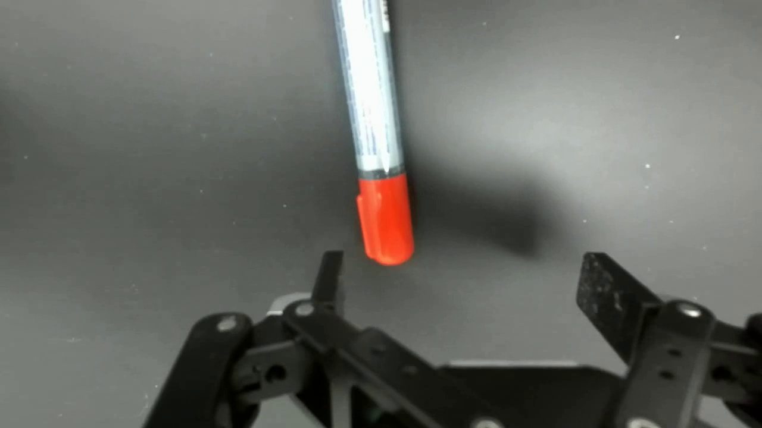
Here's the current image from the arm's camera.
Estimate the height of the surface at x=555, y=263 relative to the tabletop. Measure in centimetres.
0.0

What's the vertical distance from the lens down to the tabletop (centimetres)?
17.2

